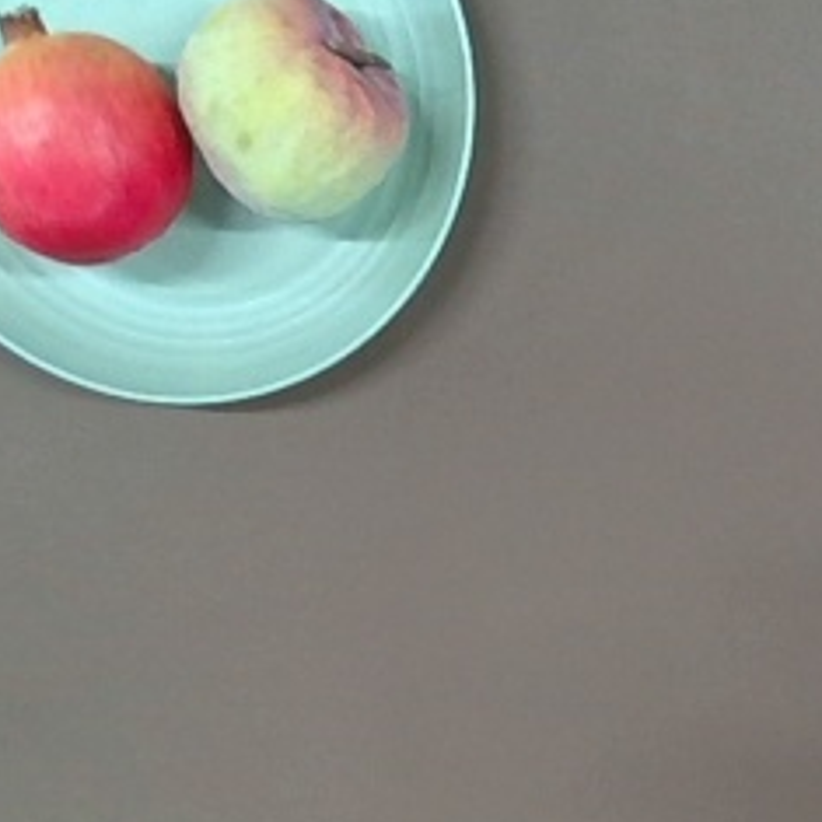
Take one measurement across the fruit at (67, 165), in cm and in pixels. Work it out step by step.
Real span ≈ 7.6 cm
Opposite edges: (31, 250), (119, 44)
Span in the image = √((119 − 31)² + (250 − 44)²) = 224 px
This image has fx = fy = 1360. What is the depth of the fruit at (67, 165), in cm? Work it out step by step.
Distance from the camera = focal length × real span ÷ span in the image = 1360 × 7.6 ÷ 224 = 46.1 cm
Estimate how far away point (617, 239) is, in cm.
53.6
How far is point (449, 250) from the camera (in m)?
0.54
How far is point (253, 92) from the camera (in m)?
0.45
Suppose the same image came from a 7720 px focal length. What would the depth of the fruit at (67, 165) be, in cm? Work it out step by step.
Distance from the camera = focal length × real span ÷ span in the image = 7720 × 7.6 ÷ 224 = 261.9 cm
